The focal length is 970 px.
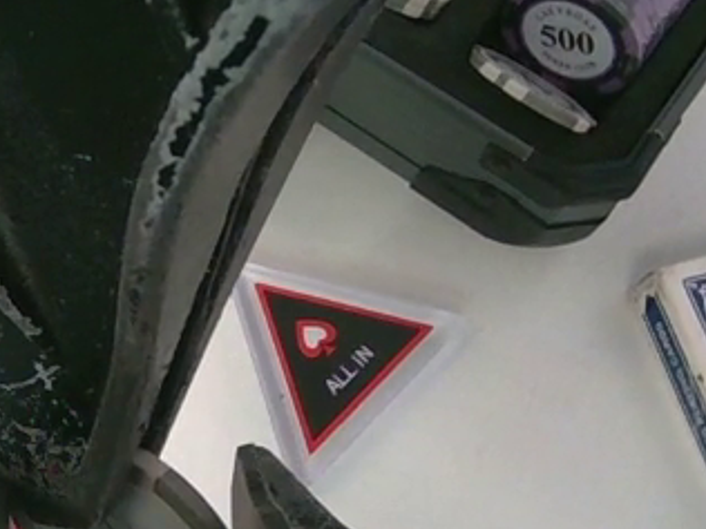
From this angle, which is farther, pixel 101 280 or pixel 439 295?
pixel 439 295

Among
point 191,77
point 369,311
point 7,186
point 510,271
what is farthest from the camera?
point 510,271

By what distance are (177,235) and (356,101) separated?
0.22 m

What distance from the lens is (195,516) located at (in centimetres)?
12.0

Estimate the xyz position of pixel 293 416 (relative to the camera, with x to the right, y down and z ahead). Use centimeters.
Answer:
(-1.7, 4.3, 27.3)

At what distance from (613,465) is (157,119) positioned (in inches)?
9.66

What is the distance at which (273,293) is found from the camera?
0.28 meters

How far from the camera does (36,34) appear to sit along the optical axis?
0.250ft

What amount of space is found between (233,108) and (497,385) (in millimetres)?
241

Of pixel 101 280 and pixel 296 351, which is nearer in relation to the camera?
pixel 101 280

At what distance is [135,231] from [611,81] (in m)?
0.23

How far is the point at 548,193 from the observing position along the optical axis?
27.0 cm

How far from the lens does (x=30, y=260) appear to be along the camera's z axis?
92mm

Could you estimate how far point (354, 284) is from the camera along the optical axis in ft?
0.98

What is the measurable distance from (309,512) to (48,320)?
0.04 metres

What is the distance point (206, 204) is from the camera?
3.04 inches

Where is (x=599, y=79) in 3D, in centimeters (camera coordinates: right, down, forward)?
(6.5, -5.0, 28.9)

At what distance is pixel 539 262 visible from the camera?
1.031ft

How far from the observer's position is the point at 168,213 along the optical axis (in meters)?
0.07

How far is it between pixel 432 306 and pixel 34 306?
0.21 metres

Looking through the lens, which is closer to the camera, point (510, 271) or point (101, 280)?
point (101, 280)

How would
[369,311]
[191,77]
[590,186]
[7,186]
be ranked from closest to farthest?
[191,77] < [7,186] < [590,186] < [369,311]

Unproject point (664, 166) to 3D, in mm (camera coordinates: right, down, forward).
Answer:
(95, -30, 335)
